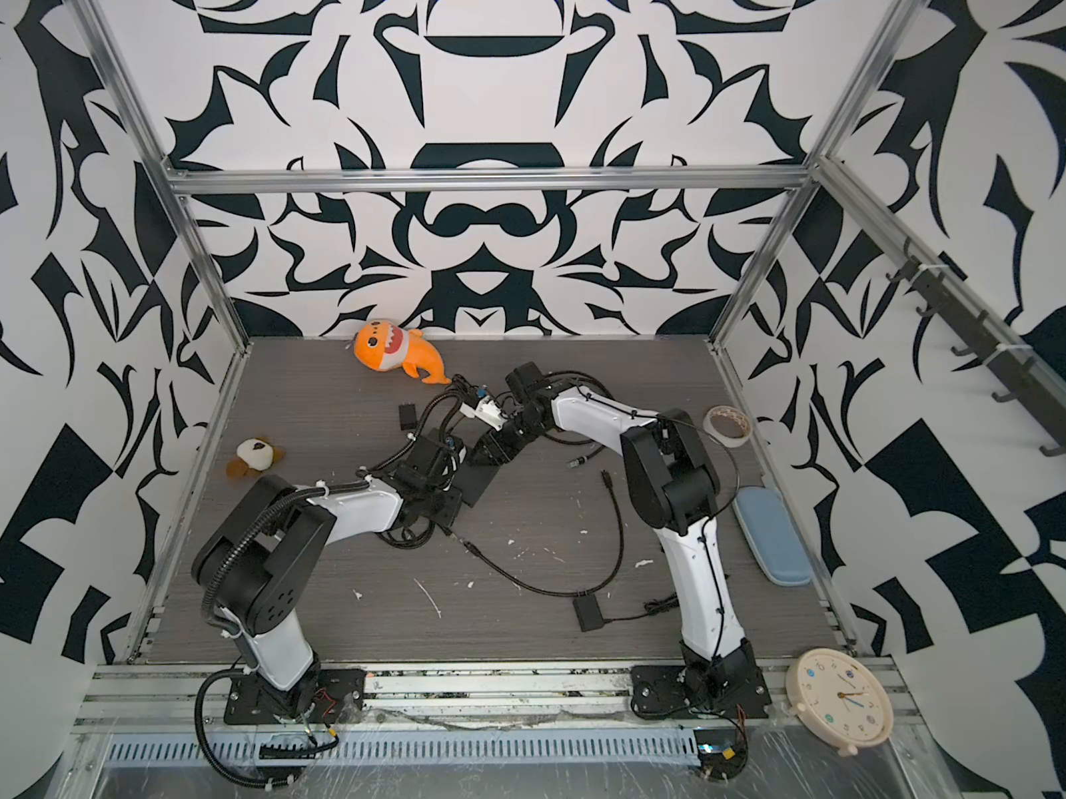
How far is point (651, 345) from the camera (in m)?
1.276
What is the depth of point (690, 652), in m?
0.675
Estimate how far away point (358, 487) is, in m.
0.630
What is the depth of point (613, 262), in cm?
113.9
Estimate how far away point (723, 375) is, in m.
1.224
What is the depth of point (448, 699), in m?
0.758
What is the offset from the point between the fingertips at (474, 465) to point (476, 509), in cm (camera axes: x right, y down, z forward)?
0.1, 7.9, -4.3
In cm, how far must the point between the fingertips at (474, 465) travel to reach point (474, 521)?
11.5
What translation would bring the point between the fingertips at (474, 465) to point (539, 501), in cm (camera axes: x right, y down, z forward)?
12.3, 6.5, -3.6
